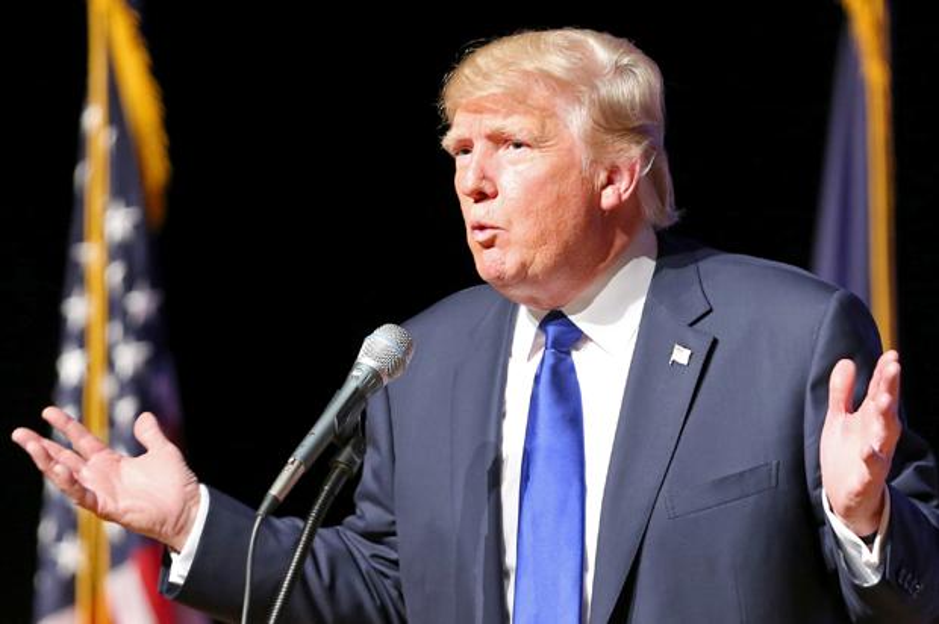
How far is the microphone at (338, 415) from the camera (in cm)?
616.0
